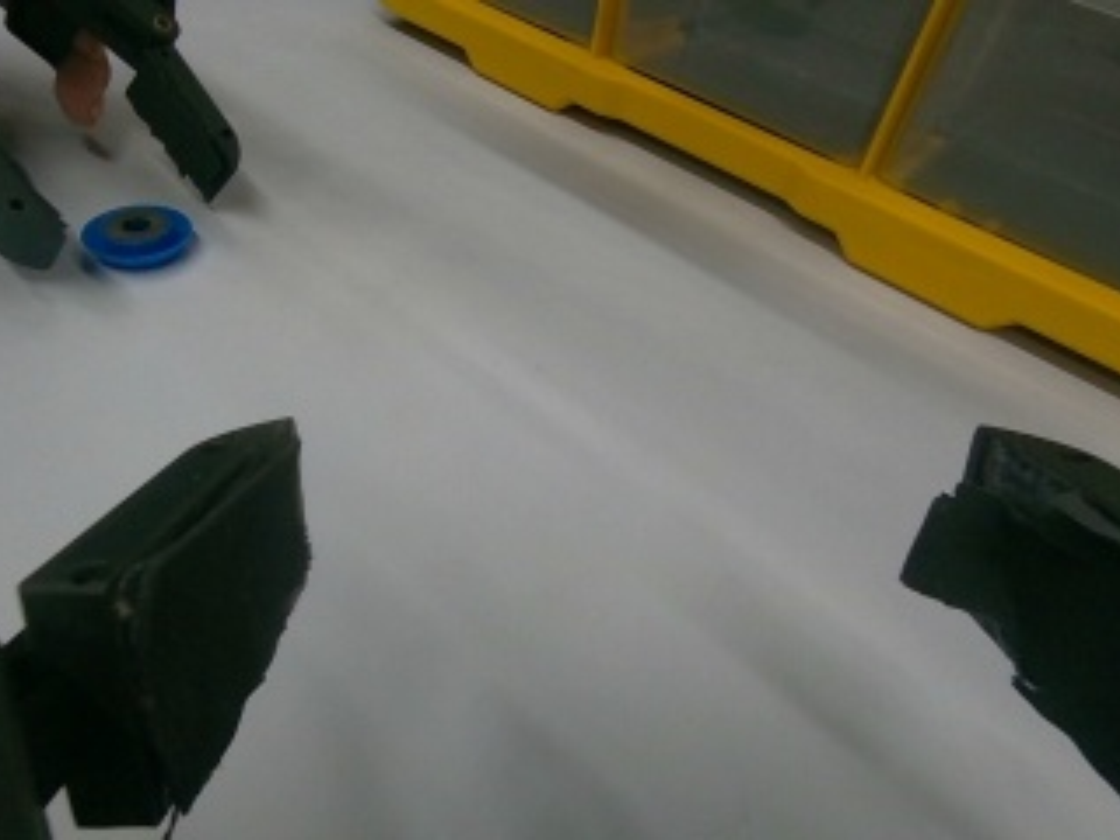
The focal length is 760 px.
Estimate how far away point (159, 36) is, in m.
0.217
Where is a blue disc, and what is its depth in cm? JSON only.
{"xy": [134, 236], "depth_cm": 21.7}
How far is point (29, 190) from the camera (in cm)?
18.6
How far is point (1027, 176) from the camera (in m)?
0.229
